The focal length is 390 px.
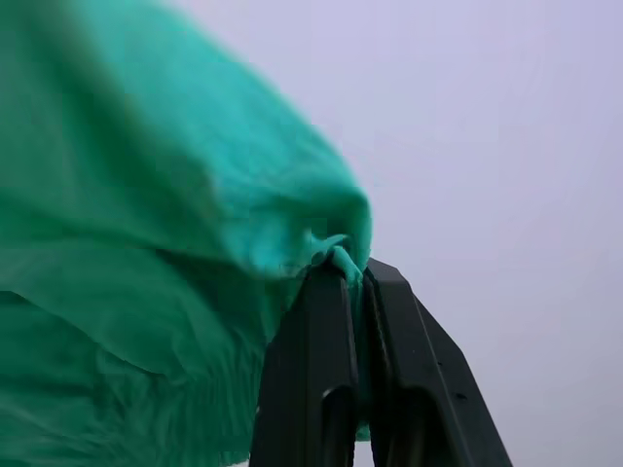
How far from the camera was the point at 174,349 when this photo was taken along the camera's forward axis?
115 millimetres

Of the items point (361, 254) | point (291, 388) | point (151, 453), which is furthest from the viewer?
point (151, 453)

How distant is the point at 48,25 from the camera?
0.095 m

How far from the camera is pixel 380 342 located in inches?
2.83

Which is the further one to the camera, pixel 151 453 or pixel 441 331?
pixel 151 453

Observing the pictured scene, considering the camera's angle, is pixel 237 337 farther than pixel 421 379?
Yes

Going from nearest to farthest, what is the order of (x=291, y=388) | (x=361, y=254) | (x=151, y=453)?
(x=291, y=388), (x=361, y=254), (x=151, y=453)

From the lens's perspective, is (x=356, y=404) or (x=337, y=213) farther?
(x=337, y=213)

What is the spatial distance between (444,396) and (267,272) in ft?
0.152

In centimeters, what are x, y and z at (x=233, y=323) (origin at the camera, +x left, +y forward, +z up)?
(2.0, 10.7, -2.5)

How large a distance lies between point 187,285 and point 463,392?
76 mm

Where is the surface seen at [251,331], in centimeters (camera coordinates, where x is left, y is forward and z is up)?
(1.5, 10.4, -2.6)

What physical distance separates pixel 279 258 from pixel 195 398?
0.060m

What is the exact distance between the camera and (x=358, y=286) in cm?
8.0

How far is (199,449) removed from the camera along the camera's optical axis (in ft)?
0.395

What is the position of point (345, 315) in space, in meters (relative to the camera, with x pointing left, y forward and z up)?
(-0.007, 0.068, -0.014)

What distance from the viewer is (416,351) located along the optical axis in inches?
2.63

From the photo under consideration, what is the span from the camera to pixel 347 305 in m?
0.071

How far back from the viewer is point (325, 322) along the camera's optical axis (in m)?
0.068

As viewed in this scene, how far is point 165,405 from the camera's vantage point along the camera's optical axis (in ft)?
0.390
